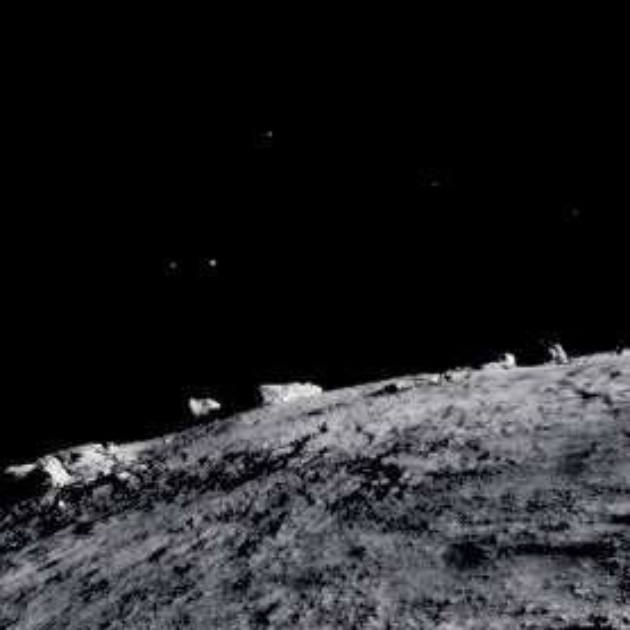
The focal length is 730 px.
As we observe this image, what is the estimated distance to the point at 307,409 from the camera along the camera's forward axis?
45.6 meters

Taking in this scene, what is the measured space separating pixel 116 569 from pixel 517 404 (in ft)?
44.7

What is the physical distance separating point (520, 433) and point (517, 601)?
404 inches

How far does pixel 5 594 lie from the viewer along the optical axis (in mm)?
15759

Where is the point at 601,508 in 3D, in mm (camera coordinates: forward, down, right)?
(9001, 2581, 3766)

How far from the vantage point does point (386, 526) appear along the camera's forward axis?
11700 mm

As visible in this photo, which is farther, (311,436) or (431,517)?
(311,436)

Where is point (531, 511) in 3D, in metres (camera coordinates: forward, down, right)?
(9.98, 2.88, 3.13)

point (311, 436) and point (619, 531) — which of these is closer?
point (619, 531)

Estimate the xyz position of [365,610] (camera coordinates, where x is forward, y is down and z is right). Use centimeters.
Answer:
(776, 338, 58)

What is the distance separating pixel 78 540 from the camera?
2245 centimetres

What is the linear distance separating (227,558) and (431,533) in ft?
14.8

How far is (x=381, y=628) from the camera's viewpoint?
693 cm

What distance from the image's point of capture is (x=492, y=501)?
11.2m

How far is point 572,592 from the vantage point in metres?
6.30

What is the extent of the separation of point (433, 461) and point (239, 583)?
22.3 ft

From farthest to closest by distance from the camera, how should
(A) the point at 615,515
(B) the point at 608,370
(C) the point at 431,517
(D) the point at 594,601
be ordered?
(B) the point at 608,370, (C) the point at 431,517, (A) the point at 615,515, (D) the point at 594,601

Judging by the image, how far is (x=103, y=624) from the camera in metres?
11.0

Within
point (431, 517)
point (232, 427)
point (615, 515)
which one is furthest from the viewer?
point (232, 427)

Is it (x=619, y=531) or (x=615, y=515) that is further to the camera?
(x=615, y=515)

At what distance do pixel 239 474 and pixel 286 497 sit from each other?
9924mm

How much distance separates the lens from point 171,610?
34.7 feet

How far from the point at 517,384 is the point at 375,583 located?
25.3 metres
